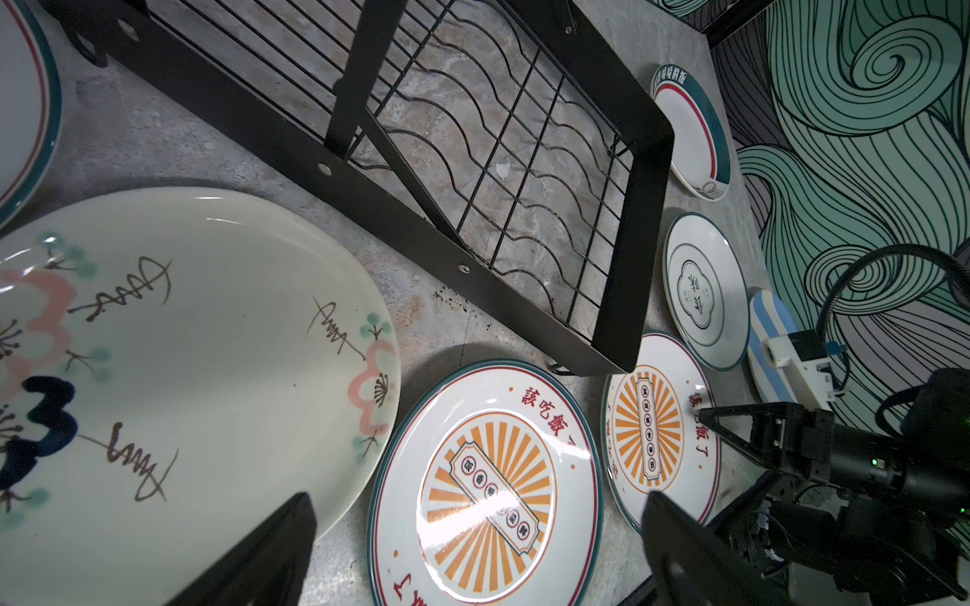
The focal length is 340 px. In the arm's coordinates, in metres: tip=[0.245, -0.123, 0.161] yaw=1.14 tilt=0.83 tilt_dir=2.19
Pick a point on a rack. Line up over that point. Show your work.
Rack: at (466, 120)
Going straight down, the gripper lands at: (369, 447)
Offset right in the picture: about 0.071 m
Offset up in the picture: about 0.255 m
Picture right, in the arm's axes = (cos(yaw), sin(yaw)) = (cos(1.14), sin(1.14)) = (0.418, 0.909)
Picture up, in the arm's axes = (-sin(yaw), cos(yaw)) = (-0.909, 0.418)
Move = offset right * picture right + offset up * picture up = 0.071 * (0.418, 0.909) + 0.255 * (-0.909, 0.418) = (-0.202, 0.171) m
Goal = tip + move = (0.245, -0.123) + (-0.202, 0.171) = (0.043, 0.048) m
Length of the move = sqrt((-0.202)^2 + 0.171^2) = 0.265 m
Lined up to begin with (within 0.02 m)? 0.265 >= 0.02, so no
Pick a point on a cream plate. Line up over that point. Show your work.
Cream plate: at (490, 461)
Going straight down, the gripper lands at: (369, 447)
Offset right in the picture: about 0.097 m
Offset up in the picture: about -0.018 m
Picture right, in the arm's axes = (cos(yaw), sin(yaw)) = (cos(1.14), sin(1.14)) = (0.418, 0.909)
Picture up, in the arm's axes = (-sin(yaw), cos(yaw)) = (-0.909, 0.418)
Move = offset right * picture right + offset up * picture up = 0.097 * (0.418, 0.909) + (-0.018) * (-0.909, 0.418) = (0.057, 0.081) m
Goal = tip + move = (0.245, -0.123) + (0.057, 0.081) = (0.302, -0.042) m
Length of the move = sqrt(0.057^2 + 0.081^2) = 0.099 m
Lined up to begin with (within 0.02 m)? 0.099 >= 0.02, so no
